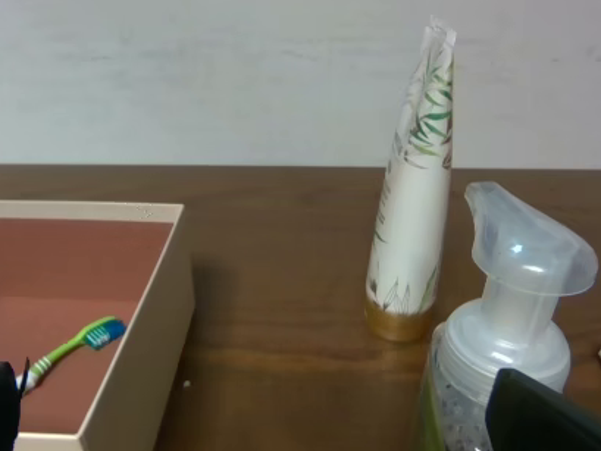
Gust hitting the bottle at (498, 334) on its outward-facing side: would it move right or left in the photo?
left
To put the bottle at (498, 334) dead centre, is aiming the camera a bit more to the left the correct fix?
no
